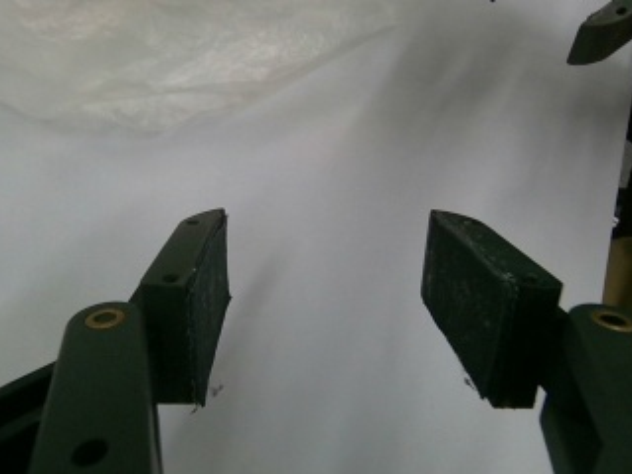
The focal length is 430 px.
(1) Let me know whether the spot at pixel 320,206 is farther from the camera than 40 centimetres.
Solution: No.
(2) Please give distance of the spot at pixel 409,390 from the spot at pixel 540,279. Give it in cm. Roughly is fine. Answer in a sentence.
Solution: Taking depth into account, the spot at pixel 409,390 and the spot at pixel 540,279 are 10 centimetres apart.
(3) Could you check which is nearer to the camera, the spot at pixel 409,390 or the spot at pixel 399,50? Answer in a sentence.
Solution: Comparing the spot at pixel 409,390 and the spot at pixel 399,50, the smaller distance from the camera belongs to the spot at pixel 409,390.
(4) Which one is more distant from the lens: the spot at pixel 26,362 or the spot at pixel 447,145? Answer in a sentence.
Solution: Of the spot at pixel 26,362 and the spot at pixel 447,145, the camera is farther from the spot at pixel 447,145.
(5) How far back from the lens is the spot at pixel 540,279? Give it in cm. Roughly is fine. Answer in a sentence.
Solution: The scene depth at the spot at pixel 540,279 is 7 centimetres.
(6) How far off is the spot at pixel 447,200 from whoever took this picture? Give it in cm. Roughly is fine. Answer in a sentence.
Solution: The z-distance from the camera to the spot at pixel 447,200 is 21 centimetres.
